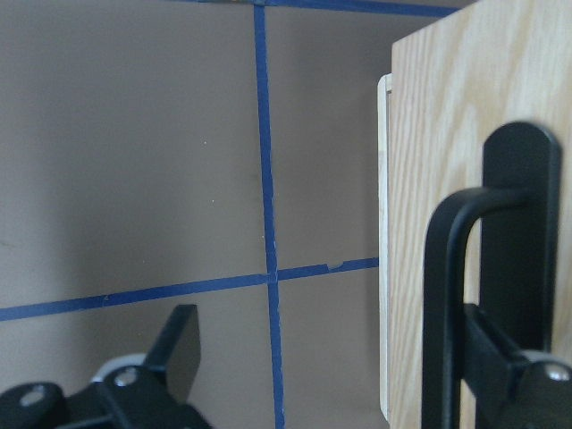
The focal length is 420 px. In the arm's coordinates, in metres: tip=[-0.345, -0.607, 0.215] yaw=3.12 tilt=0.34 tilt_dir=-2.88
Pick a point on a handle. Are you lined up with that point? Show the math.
Handle: pixel (447, 295)
Where the gripper would land: (231, 232)
Error right in the picture ≈ 0.031 m
Error up in the picture ≈ 0.014 m (measured parallel to the ground, though from here the point appears below the landing spot)
Picture right, in the arm's axes = (cos(yaw), sin(yaw)) = (cos(3.12), sin(3.12)) = (-1.000, 0.022)
Picture up, in the arm's axes = (-sin(yaw), cos(yaw)) = (-0.022, -1.000)
Move = error right × picture right + error up × picture up = 0.031 × (-1.000, 0.022) + 0.014 × (-0.022, -1.000) = (-0.031, -0.013) m
New position = tip + move = (-0.345, -0.607) + (-0.031, -0.013) = (-0.376, -0.620) m
Length of the move = √((-0.031)² + (-0.013)²) = 0.034 m
Lined up (within 0.02 m)? 0.034 ≥ 0.02, so no
